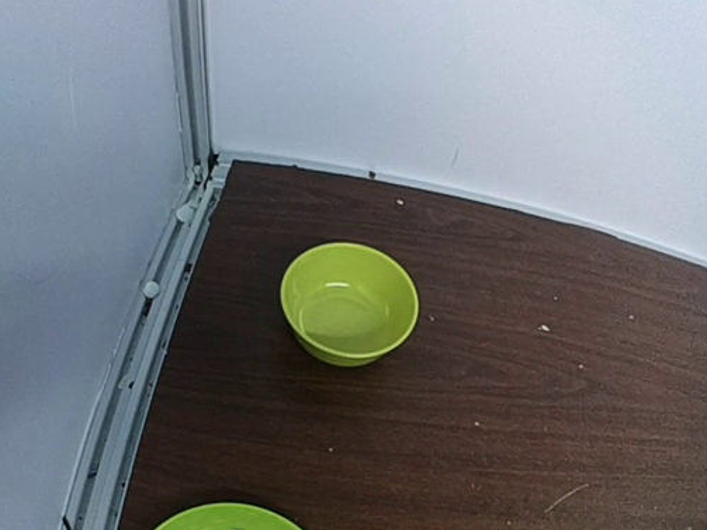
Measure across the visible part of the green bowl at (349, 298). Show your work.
True size: about 10.8 cm
Opposite edges: (294, 330), (404, 271)
Size in pixels = sqrt((404 - 294)^2 + (330 - 271)^2) = 125 px
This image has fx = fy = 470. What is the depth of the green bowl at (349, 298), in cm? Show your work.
Distance = focal length * true size / size in pixels = 470 * 10.8 / 125 = 40.6 cm
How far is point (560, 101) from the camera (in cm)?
43.6
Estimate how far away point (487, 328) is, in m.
0.441
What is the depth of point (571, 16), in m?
0.352
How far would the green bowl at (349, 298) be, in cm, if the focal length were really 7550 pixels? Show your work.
Distance = focal length * true size / size in pixels = 7550 * 10.8 / 125 = 652.3 cm
